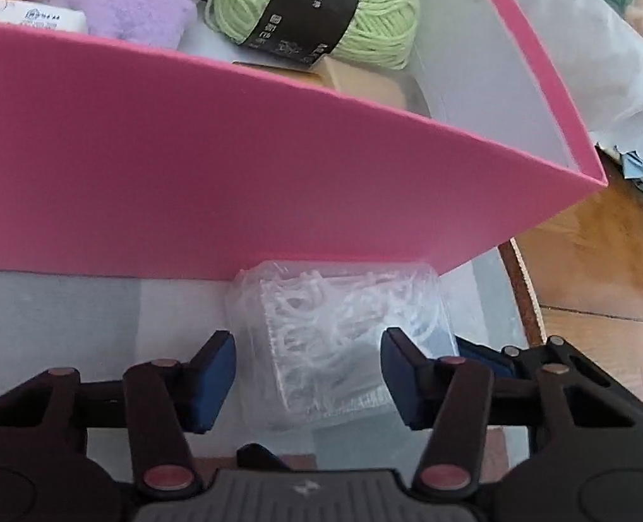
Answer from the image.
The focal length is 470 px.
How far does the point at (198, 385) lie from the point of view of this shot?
approximately 103mm
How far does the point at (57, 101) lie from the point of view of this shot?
approximately 71mm
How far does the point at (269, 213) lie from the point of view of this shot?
approximately 130mm
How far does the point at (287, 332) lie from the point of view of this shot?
approximately 156mm
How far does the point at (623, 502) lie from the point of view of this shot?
approximately 50mm
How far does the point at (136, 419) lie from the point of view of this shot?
approximately 76mm
